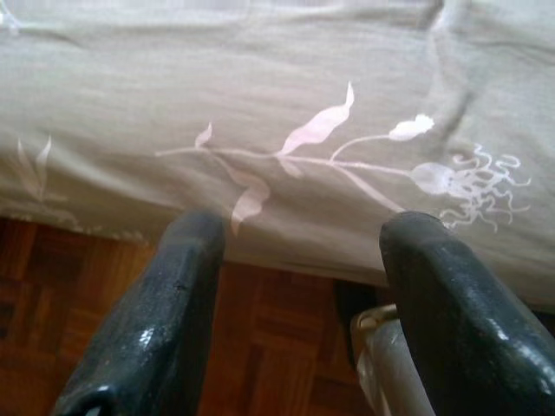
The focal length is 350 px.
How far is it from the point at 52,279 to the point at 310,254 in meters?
0.800

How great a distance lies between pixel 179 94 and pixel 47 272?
2.537 ft

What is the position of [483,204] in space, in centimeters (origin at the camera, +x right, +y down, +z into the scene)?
(13.5, -0.1, 22.7)

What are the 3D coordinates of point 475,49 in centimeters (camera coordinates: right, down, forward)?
(13.6, -10.8, 23.8)

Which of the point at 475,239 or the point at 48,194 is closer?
the point at 475,239

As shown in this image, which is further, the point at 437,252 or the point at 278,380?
the point at 278,380

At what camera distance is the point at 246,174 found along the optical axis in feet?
0.864

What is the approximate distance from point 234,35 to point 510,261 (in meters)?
0.257

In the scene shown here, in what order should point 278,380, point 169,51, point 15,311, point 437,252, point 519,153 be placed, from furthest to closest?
point 15,311
point 278,380
point 169,51
point 519,153
point 437,252

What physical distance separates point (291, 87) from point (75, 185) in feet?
0.664

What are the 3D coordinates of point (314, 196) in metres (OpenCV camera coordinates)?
(0.025, -0.007, 0.253)

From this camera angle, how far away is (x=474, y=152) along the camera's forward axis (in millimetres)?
230

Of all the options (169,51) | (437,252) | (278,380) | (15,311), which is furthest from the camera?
(15,311)

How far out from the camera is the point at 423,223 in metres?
0.089

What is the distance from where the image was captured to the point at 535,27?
23.4cm

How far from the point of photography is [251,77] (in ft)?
0.871

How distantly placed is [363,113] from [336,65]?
4.3 centimetres

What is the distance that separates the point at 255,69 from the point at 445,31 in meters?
0.139

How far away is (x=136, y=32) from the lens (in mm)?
280

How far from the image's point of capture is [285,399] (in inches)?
25.74

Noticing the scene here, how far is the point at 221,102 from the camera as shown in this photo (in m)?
0.266

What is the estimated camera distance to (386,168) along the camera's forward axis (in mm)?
243
